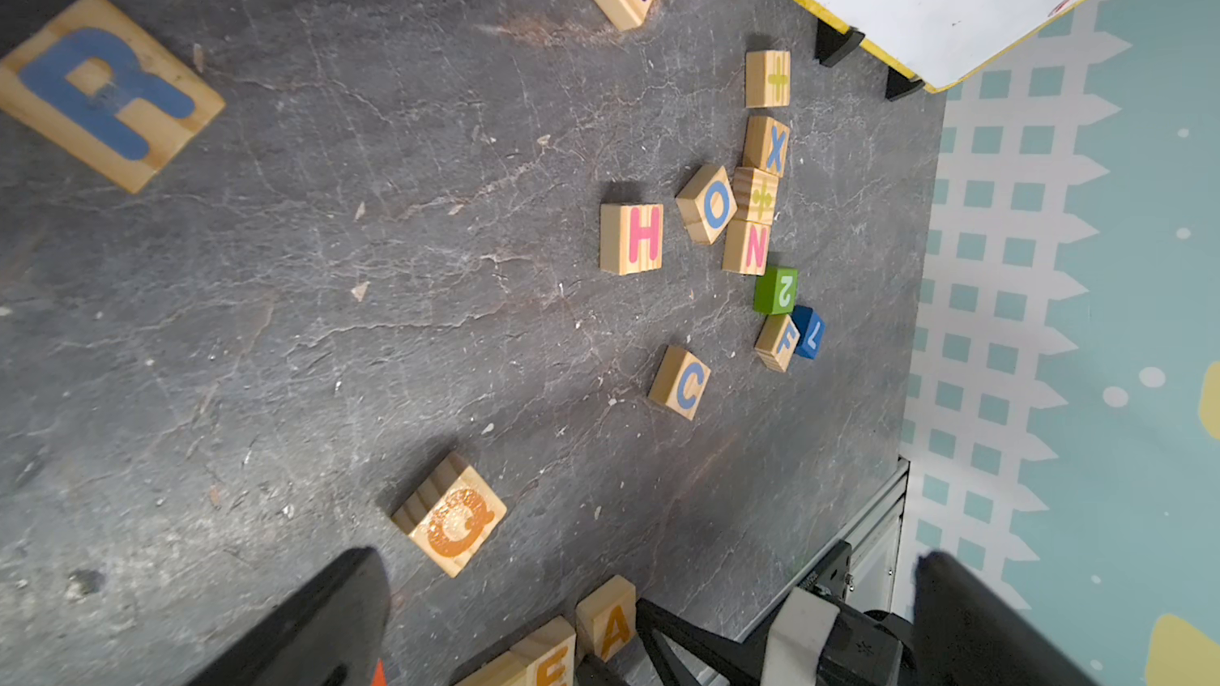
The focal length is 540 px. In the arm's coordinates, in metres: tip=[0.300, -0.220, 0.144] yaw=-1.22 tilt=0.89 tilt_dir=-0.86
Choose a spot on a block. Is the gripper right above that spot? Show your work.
Block: at (95, 84)
Where the gripper would land: (347, 388)
Error right in the image ≈ -0.049 m
Error up in the image ≈ 0.084 m
Image right, in the arm's axes = (cos(yaw), sin(yaw)) = (cos(-1.22), sin(-1.22)) = (0.344, -0.939)
Image up, in the arm's axes = (-sin(yaw), cos(yaw)) = (0.939, 0.344)
Move = error right × image right + error up × image up = -0.049 × (0.344, -0.939) + 0.084 × (0.939, 0.344) = (0.062, 0.075) m
Goal = tip + move = (0.300, -0.220) + (0.062, 0.075) = (0.362, -0.145) m
Length of the move = √(0.062² + 0.075²) = 0.097 m
Lined up (within 0.02 m)? 0.097 ≥ 0.02, so no
